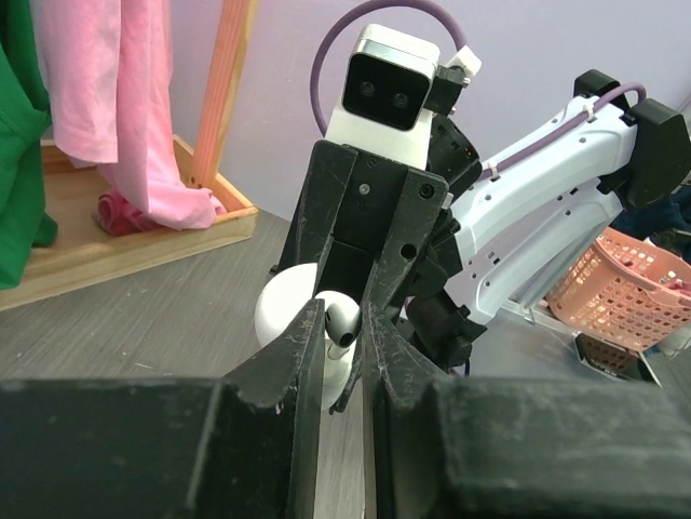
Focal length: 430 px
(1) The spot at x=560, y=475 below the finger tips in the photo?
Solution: Yes.
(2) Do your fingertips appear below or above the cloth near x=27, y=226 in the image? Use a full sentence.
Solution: In the image, the fingertips are below the cloth near x=27, y=226.
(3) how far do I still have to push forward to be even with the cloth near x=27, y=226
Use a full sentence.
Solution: Ignoring sideways offset, the cloth near x=27, y=226 is ahead of the fingertips along the gripper's axis by 7.2 in.
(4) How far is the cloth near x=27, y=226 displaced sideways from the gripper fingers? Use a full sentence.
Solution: Measured left/right from the fingertips, the cloth near x=27, y=226 sits 11.3 in left.
